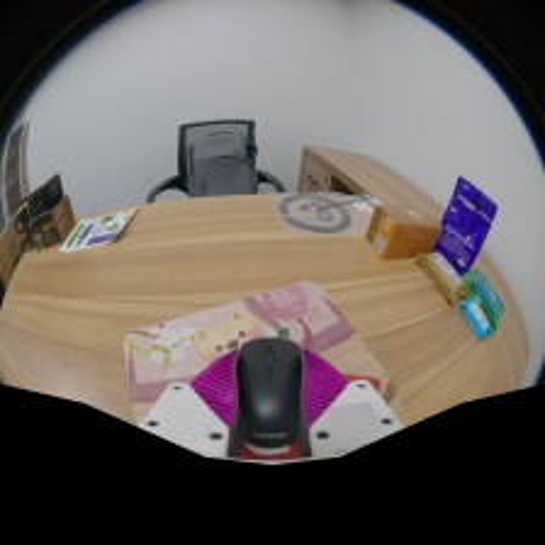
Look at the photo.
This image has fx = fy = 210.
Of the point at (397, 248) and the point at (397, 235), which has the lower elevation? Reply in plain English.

The one that's lower is the point at (397, 248).

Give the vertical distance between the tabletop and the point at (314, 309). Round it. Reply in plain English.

The point at (314, 309) is 0.00 m above the tabletop.

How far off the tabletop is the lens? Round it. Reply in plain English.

The camera is 0.20 m above the tabletop.

